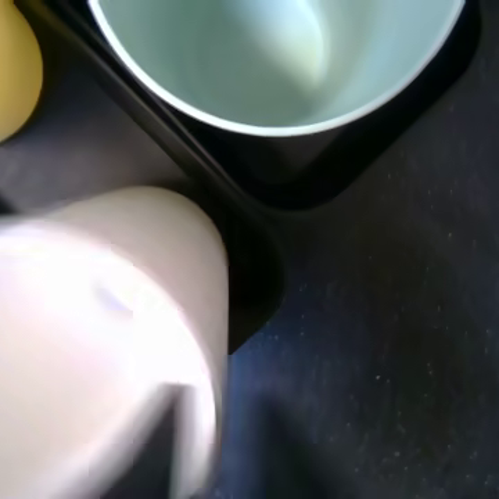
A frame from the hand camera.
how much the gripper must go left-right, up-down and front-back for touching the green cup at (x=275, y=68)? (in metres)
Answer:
right: 0.017 meters; up: 0.056 meters; forward: 0.097 meters
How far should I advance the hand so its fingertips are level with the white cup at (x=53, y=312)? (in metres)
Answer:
0.035 meters
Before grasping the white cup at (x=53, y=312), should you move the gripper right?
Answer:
no
